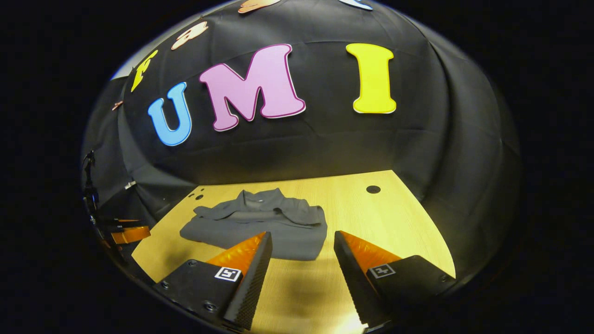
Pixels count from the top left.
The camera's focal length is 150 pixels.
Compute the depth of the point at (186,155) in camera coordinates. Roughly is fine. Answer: I'd estimate 61 cm.
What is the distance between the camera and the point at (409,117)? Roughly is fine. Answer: Roughly 41 cm.
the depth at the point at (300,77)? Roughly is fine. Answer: It's about 38 cm away.
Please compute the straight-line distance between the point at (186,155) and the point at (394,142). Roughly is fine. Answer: roughly 96 cm
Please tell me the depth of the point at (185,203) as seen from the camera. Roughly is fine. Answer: Somewhere near 65 cm.
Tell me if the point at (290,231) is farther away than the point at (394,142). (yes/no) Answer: No
